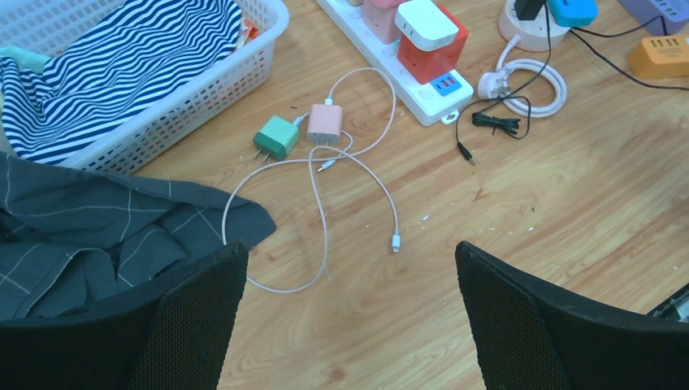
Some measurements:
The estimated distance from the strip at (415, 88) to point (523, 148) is 16.2 centimetres.
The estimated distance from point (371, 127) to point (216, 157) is 20.4 centimetres.
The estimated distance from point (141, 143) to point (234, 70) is 13.3 centimetres.
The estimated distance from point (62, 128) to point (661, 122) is 75.2 centimetres.
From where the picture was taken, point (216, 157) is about 44.6 centimetres away.
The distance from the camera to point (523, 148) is 45.8 centimetres.
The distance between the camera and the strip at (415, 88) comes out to 45.6 centimetres.
